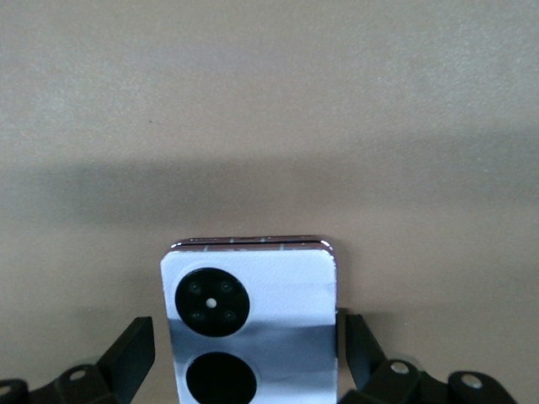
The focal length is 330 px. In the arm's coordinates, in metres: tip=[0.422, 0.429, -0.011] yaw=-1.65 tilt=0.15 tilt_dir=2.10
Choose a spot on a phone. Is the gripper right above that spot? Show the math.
Phone: pixel (251, 300)
Where the gripper would land: (250, 321)
Gap right in the image ≈ 0.007 m
Gap up in the image ≈ 0.029 m
Image right, in the arm's axes = (cos(yaw), sin(yaw)) = (cos(-1.65), sin(-1.65)) = (-0.079, -0.997)
Image up, in the arm's axes = (-sin(yaw), cos(yaw)) = (0.997, -0.079)
Move = gap right × image right + gap up × image up = 0.007 × (-0.079, -0.997) + 0.029 × (0.997, -0.079) = (0.028, -0.009) m
Target = tip + move = (0.422, 0.429) + (0.028, -0.009) = (0.450, 0.420) m
Length of the move = √(0.028² + (-0.009)²) = 0.029 m
Lined up (within 0.02 m)? 0.029 ≥ 0.02, so no
